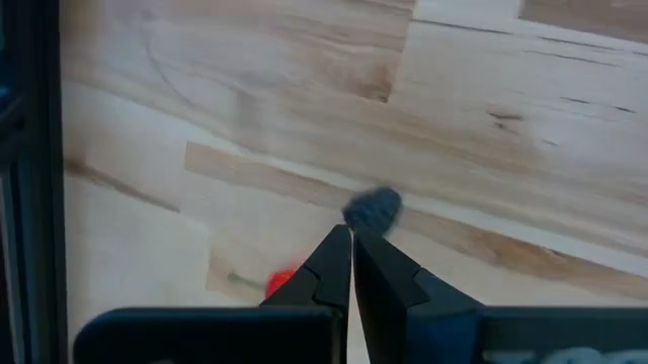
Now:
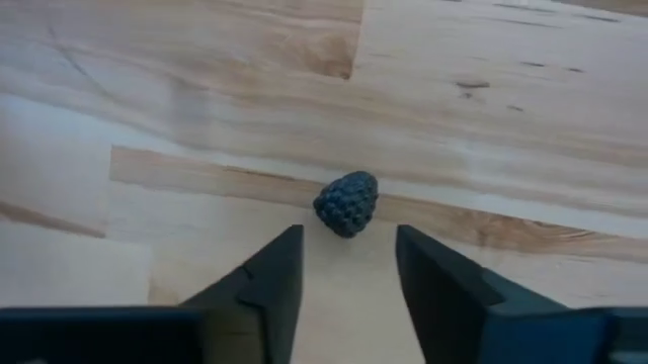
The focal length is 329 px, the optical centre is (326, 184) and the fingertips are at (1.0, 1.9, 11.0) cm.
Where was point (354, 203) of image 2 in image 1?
[376, 216]
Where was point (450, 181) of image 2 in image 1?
[472, 203]
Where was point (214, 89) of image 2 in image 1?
[269, 103]
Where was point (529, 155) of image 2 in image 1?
[554, 187]
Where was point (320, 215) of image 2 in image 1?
[346, 220]
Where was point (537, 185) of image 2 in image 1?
[558, 217]
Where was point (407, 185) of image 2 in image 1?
[431, 202]
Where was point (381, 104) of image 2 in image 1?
[415, 127]
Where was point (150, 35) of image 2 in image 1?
[221, 54]
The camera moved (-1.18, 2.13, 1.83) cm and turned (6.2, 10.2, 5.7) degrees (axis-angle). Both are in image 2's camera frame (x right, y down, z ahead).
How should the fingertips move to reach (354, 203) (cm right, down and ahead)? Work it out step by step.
In image 1: (376, 216)
Lens distortion: small
Corrected for the turn = (376, 216) rotated by (-6.2, -10.2, -5.7) degrees = (322, 250)
Parallax in y = 250 - 203 = 47 px
Pixels from centre = 250 - 184 = 66 px
Depth = (focal length · move down - pixels from centre · move ahead) / parallax = (329 · 2.13 - 66 · 1.83) / 47 = (700.77 - 120.78) / 47 = 579.99 / 47 = 12.3 cm
Right of the camera = (x - centre x) · depth / focal length = (354 - 326) · 12.3 / 329 = 1.0 cm
Down from the camera = (y - centre y) · depth / focal length = (203 - 184) · 12.3 / 329 = 0.7 cm
Offset = (right, down, depth) - fingertips = (1.0, 0.7, 12.3) - (1.0, 1.9, 11.0) = (0.0, -1.2, 1.3) cm
If I closed now, would that point be between the fingertips? no
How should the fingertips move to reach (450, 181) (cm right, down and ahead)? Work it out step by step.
In image 1: (472, 203)
Lens distortion: small
Corrected for the turn = (472, 203) rotated by (-6.2, -10.2, -5.7) degrees = (410, 226)
Parallax in y = 226 - 181 = 45 px
Pixels from centre = 226 - 184 = 42 px
Depth = (focal length · move down - pixels from centre · move ahead) / parallax = (329 · 2.13 - 42 · 1.83) / 45 = (700.77 - 76.86) / 45 = 623.91 / 45 = 13.9 cm
Right of the camera = (x - centre x) · depth / focal length = (450 - 326) · 13.9 / 329 = 5.2 cm
Down from the camera = (y - centre y) · depth / focal length = (181 - 184) · 13.9 / 329 = -0.1 cm
Offset = (right, down, depth) - fingertips = (5.2, -0.1, 13.9) - (1.0, 1.9, 11.0) = (4.2, -2.0, 2.9) cm
If I closed now, would that point be between the fingertips? no
